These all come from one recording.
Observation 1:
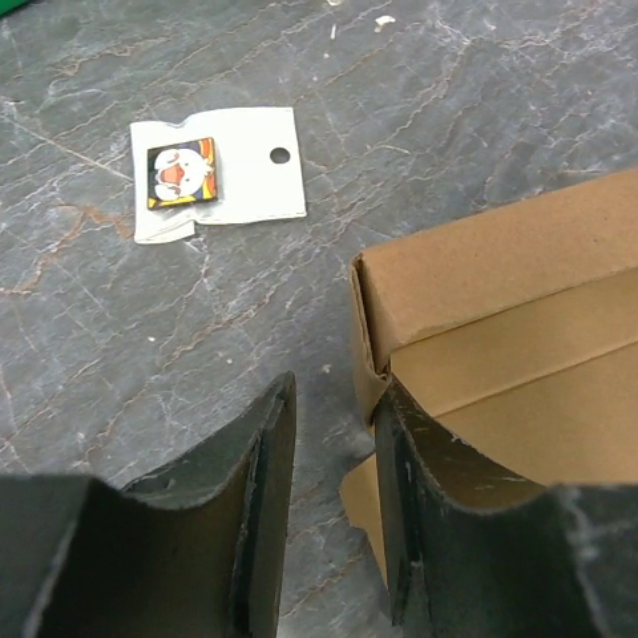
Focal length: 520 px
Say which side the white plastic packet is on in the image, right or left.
Left.

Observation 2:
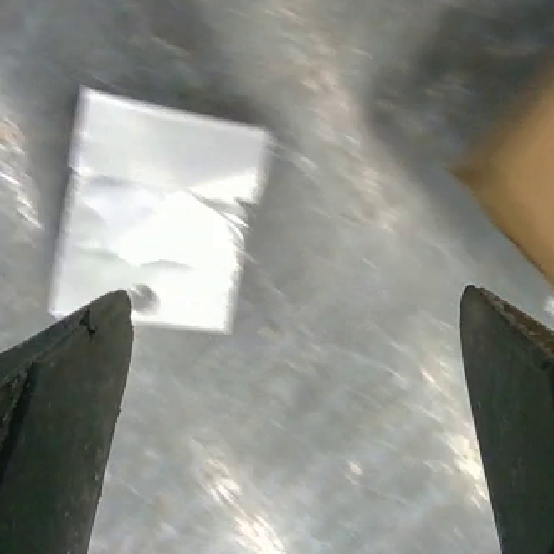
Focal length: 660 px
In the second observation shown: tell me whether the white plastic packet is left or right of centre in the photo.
Left.

